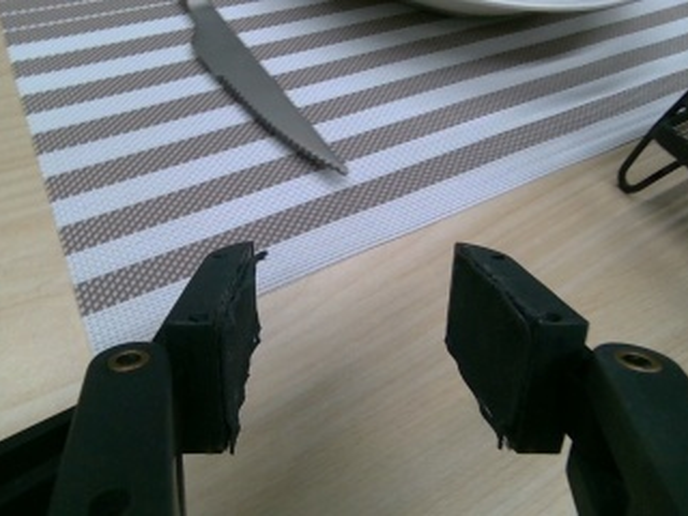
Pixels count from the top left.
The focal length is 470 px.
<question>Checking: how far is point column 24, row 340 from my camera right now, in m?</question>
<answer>0.123 meters.</answer>
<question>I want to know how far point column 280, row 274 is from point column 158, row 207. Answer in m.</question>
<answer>0.048 meters.</answer>
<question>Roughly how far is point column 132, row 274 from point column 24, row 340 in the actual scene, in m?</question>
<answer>0.033 meters.</answer>
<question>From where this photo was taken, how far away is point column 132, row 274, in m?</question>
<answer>0.138 meters.</answer>
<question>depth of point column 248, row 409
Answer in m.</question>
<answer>0.123 meters.</answer>
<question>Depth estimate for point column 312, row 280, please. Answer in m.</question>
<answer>0.147 meters.</answer>
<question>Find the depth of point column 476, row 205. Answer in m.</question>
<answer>0.175 meters.</answer>
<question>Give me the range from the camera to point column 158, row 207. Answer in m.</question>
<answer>0.153 meters.</answer>
